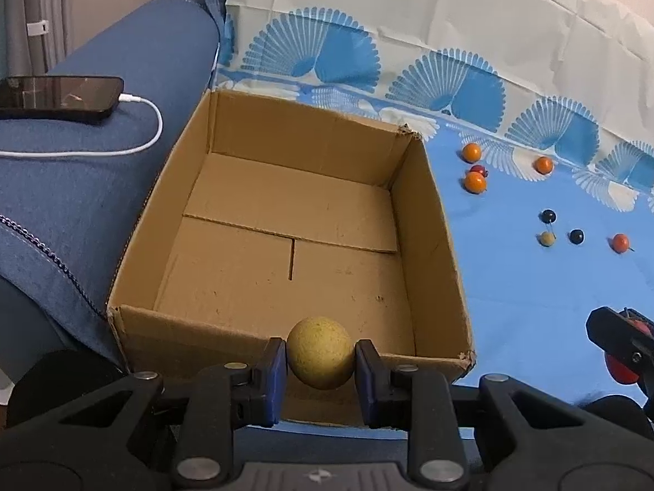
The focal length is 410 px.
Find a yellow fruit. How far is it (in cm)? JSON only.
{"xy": [320, 352], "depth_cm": 13.3}
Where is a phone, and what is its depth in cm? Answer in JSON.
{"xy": [51, 99], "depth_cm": 33.2}
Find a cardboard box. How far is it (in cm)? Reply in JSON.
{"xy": [290, 233], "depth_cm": 49.0}
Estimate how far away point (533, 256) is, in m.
0.613
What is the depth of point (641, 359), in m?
0.211
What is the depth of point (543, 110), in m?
0.811
